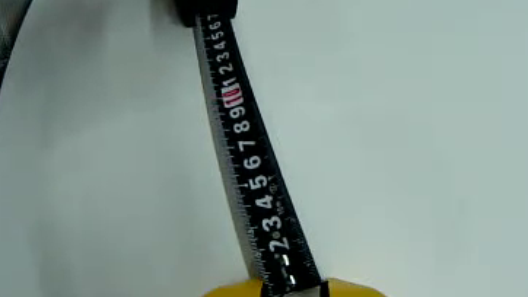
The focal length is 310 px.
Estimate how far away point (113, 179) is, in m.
0.142
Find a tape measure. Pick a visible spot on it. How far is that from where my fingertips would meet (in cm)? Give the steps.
Where the fingertips would meet: at (305, 276), depth ≈ 12.5 cm
Tape measure: at (273, 242), depth ≈ 12.4 cm
Ahead = object depth − fingertip depth = 12.4 − 12.5 = -0.1 cm
Right of the fingertips ≈ -1.3 cm
Down from the fingertips ≈ -1.7 cm
Straight-line distance = √(ahead² + right² + down²) = √((-0.1)² + (-1.3)² + (-1.7)²) = 2.1 cm
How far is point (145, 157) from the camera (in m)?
0.149
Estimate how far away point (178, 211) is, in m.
0.138
